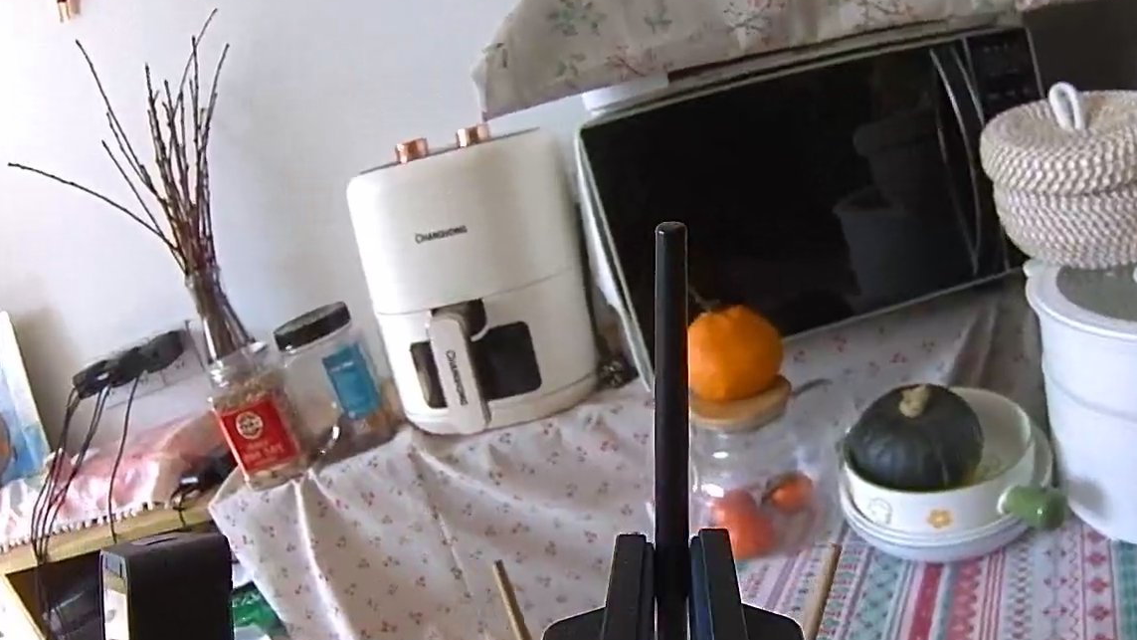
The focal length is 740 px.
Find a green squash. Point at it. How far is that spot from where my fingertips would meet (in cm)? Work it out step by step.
Where the fingertips would meet: at (677, 555), depth ≈ 12.9 cm
Green squash: at (918, 440), depth ≈ 51.6 cm
Ahead = object depth − fingertip depth = 51.6 − 12.9 = 38.7 cm
Right of the fingertips ≈ 18.0 cm
Down from the fingertips ≈ 2.8 cm
Straight-line distance = √(ahead² + right² + down²) = √(38.7² + 18.0² + 2.8²) = 42.8 cm
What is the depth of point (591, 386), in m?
0.793
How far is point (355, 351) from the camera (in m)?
0.763
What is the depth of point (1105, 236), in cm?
46.1
